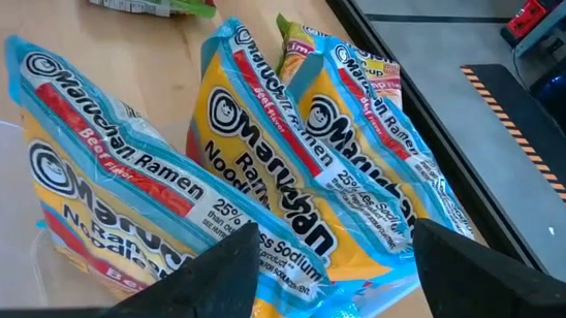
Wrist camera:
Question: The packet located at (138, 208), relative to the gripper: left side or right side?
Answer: left

